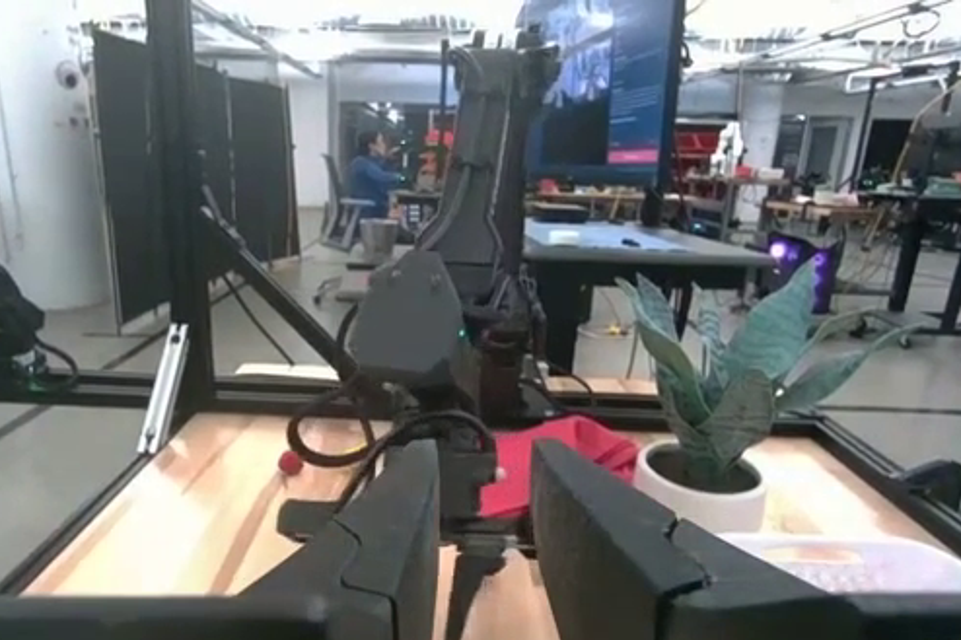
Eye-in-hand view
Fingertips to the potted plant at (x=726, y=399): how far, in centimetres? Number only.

38.4

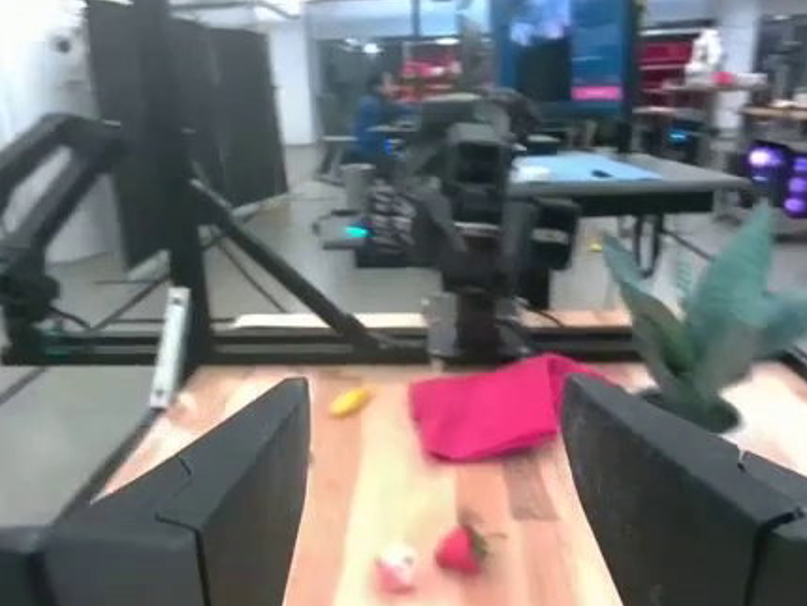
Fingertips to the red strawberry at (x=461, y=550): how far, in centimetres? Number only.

37.5

